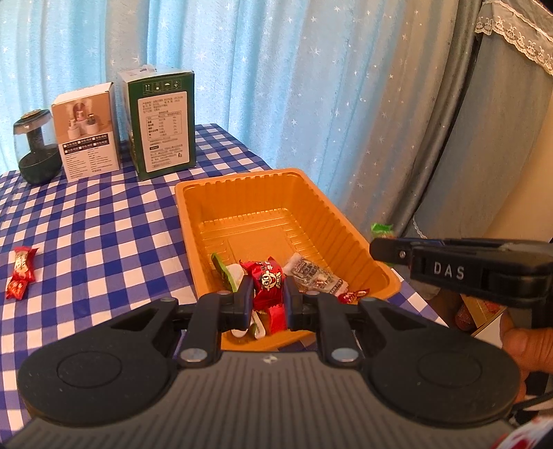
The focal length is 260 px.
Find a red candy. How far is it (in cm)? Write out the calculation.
Position in the image: (268, 275)
Opposite edges: (259, 261), (273, 305)
Apparent size = sqrt((273 - 259)**2 + (305 - 261)**2) = 46 px
True size ~ 2.9 cm
Depth = focal length * true size / apparent size = 260 * 2.9 / 46 = 16.4 cm
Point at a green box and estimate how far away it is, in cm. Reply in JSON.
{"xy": [158, 97], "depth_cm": 39.3}
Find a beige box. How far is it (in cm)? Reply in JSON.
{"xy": [85, 122], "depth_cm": 39.9}
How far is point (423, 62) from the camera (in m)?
0.772
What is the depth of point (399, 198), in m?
1.181
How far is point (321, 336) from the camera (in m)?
0.071
